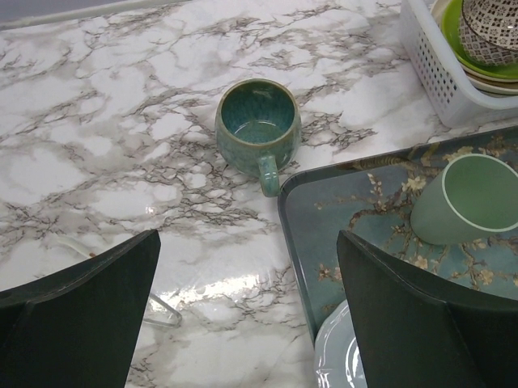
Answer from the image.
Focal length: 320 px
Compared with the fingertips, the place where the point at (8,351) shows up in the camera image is lower.
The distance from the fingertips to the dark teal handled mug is 12.2 inches.
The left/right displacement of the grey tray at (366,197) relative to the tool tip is 5.5 inches to the right.
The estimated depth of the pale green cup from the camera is 13.8 inches.
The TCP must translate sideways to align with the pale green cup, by 9.4 inches to the right.
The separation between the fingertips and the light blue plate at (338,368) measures 9.7 inches.
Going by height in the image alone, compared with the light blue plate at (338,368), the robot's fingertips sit higher.
